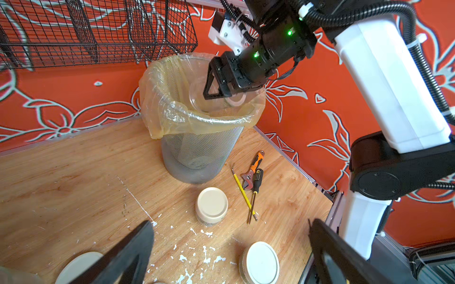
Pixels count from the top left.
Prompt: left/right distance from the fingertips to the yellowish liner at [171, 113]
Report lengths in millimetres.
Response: 108 millimetres to the left.

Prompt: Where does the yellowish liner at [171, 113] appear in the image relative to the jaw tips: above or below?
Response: Above.

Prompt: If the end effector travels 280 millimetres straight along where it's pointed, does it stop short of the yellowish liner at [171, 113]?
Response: No.

